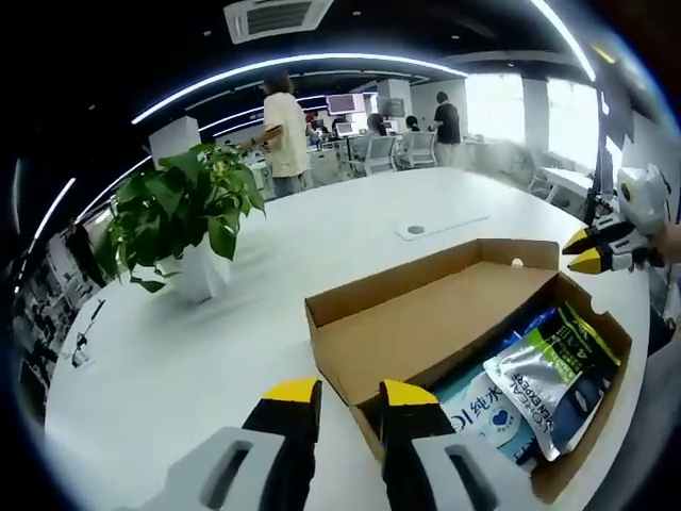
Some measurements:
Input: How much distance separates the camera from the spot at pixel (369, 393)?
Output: The distance between the lens and the spot at pixel (369, 393) is 5.5 inches.
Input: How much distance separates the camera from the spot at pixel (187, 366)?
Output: The distance between the lens and the spot at pixel (187, 366) is 10.4 inches.
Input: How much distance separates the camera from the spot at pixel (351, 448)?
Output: The distance between the lens and the spot at pixel (351, 448) is 6.8 inches.
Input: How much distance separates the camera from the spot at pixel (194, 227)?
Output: The distance between the lens and the spot at pixel (194, 227) is 11.5 inches.
